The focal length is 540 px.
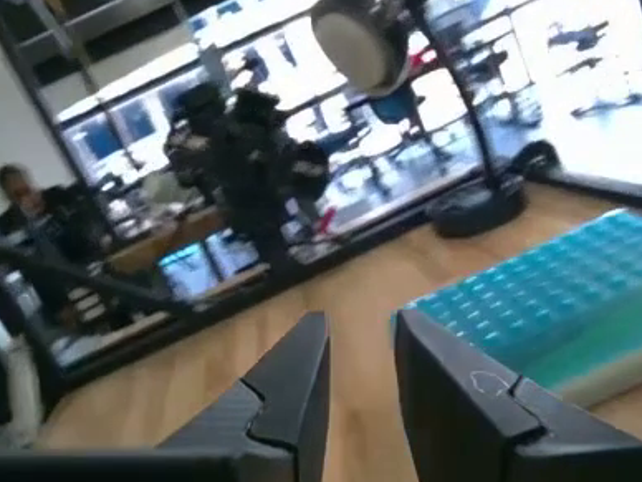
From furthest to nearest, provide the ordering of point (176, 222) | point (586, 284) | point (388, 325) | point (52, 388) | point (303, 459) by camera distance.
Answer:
point (176, 222) → point (52, 388) → point (388, 325) → point (586, 284) → point (303, 459)

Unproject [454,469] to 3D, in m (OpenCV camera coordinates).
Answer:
(0.019, 0.032, 0.075)

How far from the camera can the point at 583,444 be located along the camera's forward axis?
5.8 cm

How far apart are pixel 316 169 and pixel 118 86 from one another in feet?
11.573

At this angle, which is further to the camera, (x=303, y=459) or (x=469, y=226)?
(x=469, y=226)

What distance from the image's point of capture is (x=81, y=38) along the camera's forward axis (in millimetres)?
3631

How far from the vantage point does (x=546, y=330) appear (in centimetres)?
32.0

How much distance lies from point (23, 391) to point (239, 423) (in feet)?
2.563

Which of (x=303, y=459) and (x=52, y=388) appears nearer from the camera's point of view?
(x=303, y=459)

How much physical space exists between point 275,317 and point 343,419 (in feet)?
0.953

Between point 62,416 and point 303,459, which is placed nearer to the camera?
point 303,459

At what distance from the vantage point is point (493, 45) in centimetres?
402.6

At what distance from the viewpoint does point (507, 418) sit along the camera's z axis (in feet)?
0.209

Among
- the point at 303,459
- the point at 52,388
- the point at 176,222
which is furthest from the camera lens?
the point at 176,222

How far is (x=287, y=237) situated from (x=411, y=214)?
18.2 centimetres

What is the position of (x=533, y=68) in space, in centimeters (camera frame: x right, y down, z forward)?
(160.5, -129.6, 404.2)

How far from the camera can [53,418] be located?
2.363 feet

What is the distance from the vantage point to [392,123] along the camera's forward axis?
3.735 metres

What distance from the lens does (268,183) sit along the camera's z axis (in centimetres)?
59.0

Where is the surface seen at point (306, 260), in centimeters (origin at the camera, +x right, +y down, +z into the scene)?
(-2.0, 2.9, 78.0)

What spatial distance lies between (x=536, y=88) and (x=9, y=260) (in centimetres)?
410.0

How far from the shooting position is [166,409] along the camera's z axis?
59.6 cm

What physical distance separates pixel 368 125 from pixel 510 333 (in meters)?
3.530
